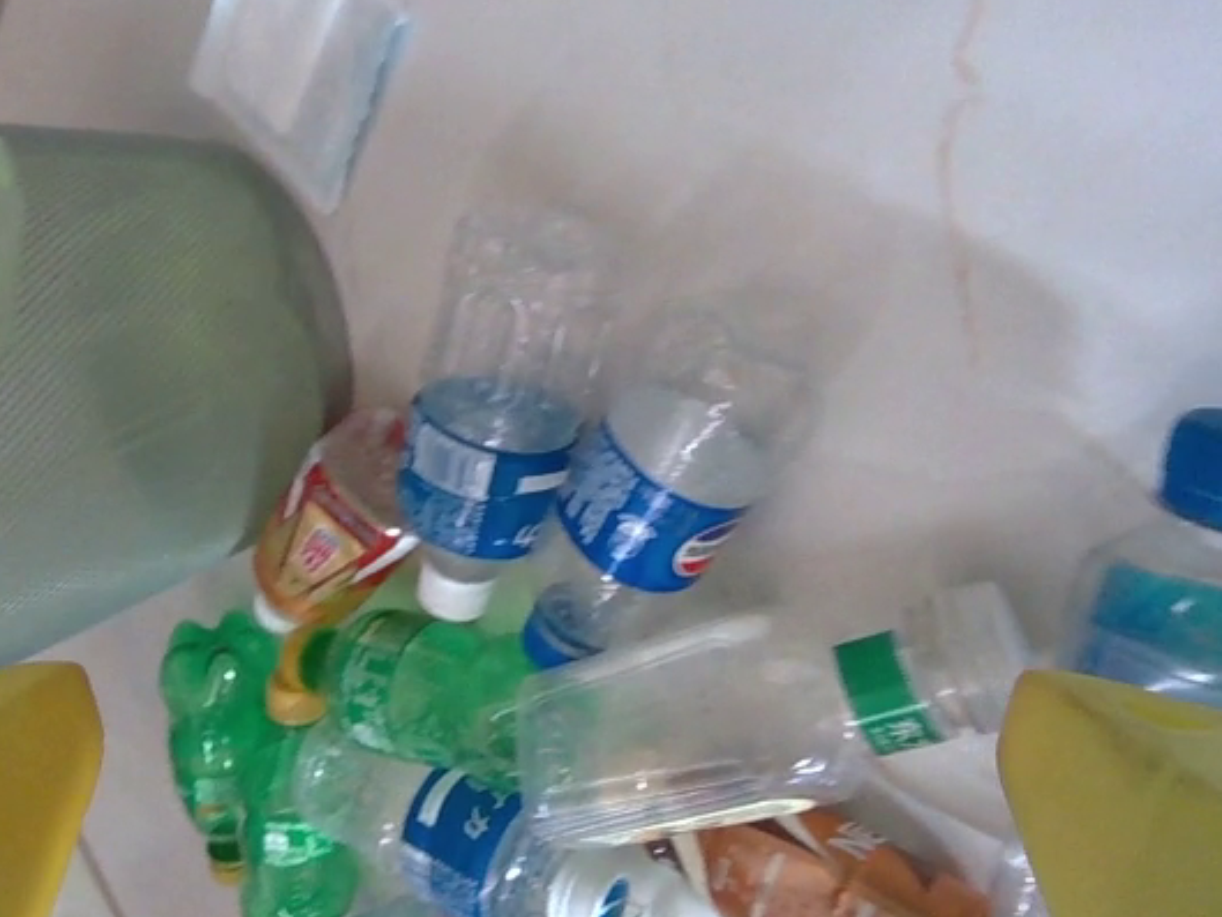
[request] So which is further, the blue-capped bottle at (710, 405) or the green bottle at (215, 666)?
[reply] the green bottle
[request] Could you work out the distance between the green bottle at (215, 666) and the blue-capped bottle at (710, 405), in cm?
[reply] 32.5 centimetres
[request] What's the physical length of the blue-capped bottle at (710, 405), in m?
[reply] 0.151 metres
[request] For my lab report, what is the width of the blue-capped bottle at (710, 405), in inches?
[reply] 2.1 inches
